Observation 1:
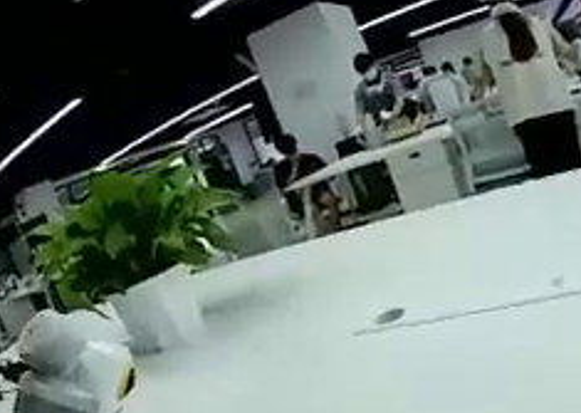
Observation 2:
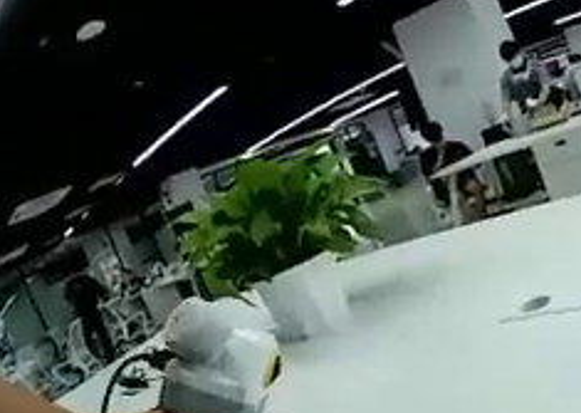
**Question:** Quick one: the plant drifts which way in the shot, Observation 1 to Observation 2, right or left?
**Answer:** right

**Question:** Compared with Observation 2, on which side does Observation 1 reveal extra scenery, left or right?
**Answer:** right

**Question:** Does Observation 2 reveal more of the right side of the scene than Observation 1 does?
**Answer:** no

